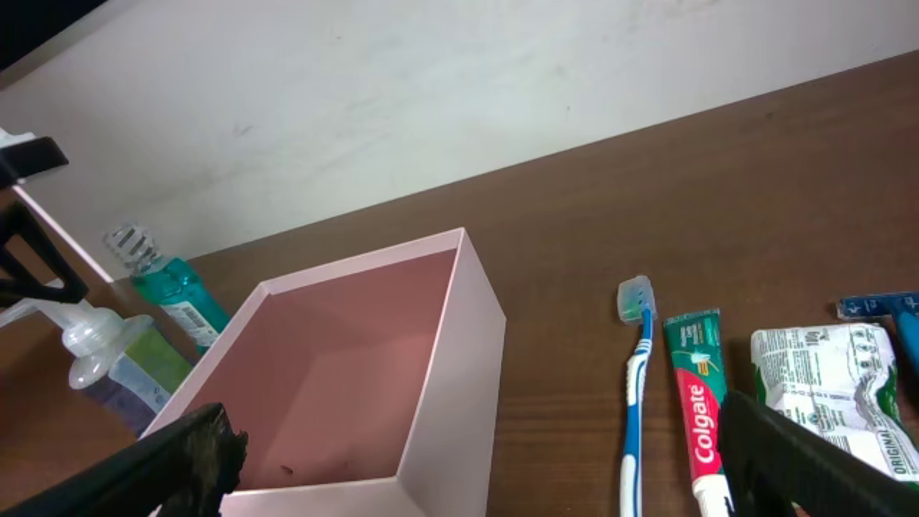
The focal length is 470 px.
If the gripper wants to steer clear of the bottle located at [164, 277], which way should it move laterally? Answer in JSON. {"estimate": "right"}
Considering the location of the blue toothbrush located at [636, 295], what displacement along the camera's left/right, up/down and forward/back would the bottle located at [164, 277] need to reach it? I need it in centimetres. Positive means left and up and forward. Answer in JSON. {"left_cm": -39.0, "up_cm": -0.8, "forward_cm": -9.0}
